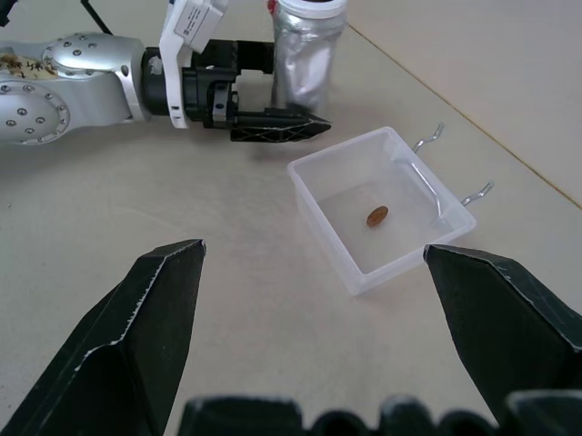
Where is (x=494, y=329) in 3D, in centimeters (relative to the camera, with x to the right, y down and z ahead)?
(4.3, 2.3, 7.3)

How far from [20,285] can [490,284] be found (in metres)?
0.308

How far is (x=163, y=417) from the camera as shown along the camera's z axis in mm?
71

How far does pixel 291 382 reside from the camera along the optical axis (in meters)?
0.234

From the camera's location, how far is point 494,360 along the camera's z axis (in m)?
0.073

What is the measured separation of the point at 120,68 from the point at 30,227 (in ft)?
0.490

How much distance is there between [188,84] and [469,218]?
0.235m

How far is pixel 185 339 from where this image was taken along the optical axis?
0.085m

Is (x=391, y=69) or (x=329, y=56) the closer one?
(x=329, y=56)

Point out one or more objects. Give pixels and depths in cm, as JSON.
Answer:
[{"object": "jar", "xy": [307, 64], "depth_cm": 29.5}, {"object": "box", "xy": [383, 211], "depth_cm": 30.2}]

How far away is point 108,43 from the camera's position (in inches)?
10.71

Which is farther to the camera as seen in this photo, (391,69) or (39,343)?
(391,69)

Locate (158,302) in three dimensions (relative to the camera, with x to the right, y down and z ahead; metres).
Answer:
(-0.025, 0.017, 0.070)

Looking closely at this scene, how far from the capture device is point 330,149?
0.957 feet

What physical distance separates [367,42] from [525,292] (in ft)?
1.580

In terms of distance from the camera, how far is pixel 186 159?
0.338 metres

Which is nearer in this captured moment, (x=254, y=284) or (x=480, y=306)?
(x=480, y=306)

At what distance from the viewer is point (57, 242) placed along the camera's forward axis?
0.938 ft
